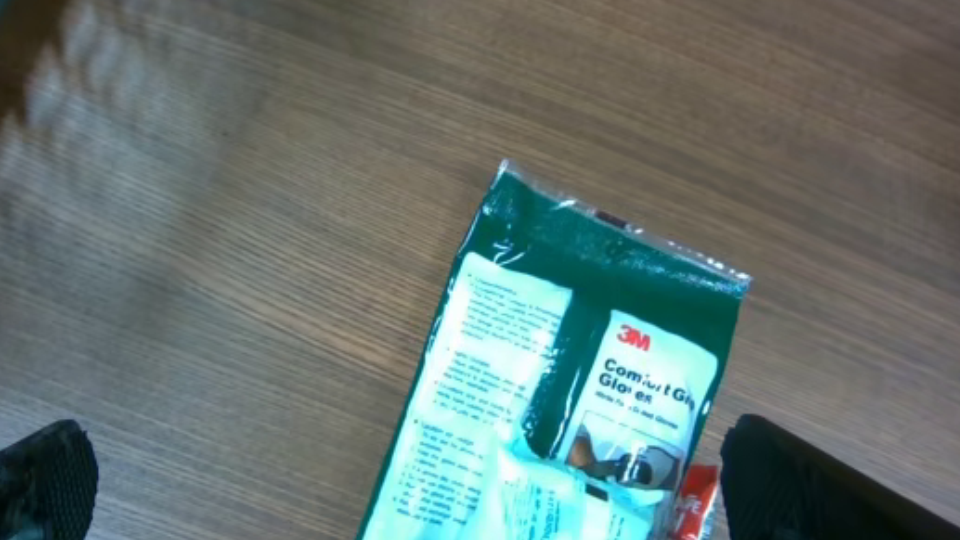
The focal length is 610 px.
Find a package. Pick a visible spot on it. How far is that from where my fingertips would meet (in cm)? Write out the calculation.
Where the fingertips would meet: pixel (404, 454), depth ≈ 9.5 cm
Package: pixel (580, 342), depth ≈ 26.9 cm
Ahead = object depth − fingertip depth = 26.9 − 9.5 = 17.4 cm
Right of the fingertips ≈ 7.7 cm
Down from the fingertips ≈ 1.1 cm
Total distance = √(ahead² + right² + down²) = √(17.4² + 7.7² + 1.1²) = 19.1 cm
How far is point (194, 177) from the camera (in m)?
0.282
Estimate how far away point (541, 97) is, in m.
0.305
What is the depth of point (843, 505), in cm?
6.5
